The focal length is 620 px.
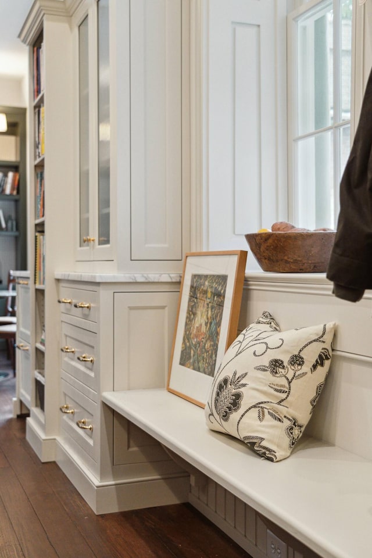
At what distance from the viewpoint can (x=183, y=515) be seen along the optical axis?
2.46 m

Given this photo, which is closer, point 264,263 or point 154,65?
point 264,263

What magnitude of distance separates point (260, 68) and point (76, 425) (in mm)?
1815

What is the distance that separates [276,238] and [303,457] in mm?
737

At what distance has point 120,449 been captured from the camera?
2523 millimetres

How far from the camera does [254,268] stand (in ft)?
8.42

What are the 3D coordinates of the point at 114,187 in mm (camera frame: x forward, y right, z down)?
(2582, -299, -384)

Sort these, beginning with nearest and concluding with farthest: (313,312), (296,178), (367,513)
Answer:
(367,513)
(313,312)
(296,178)

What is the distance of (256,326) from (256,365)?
0.25 metres

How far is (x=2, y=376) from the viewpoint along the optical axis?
5.35m

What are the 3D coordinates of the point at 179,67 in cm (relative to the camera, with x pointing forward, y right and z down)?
(264, -3, -91)

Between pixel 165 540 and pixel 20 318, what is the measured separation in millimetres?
2241

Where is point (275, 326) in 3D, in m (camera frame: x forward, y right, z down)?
(1.97, 0.29, 0.15)

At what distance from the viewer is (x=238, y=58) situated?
2.60m

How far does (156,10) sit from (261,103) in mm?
595

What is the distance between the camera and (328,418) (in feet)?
5.75

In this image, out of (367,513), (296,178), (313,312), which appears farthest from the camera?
(296,178)

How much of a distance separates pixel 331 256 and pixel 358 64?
103 cm

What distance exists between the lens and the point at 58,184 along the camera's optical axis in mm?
3240

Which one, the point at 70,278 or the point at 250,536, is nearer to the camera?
the point at 250,536

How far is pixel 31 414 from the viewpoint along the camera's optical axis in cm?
359

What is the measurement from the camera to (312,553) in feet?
5.37

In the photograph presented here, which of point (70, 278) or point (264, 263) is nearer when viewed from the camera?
point (264, 263)
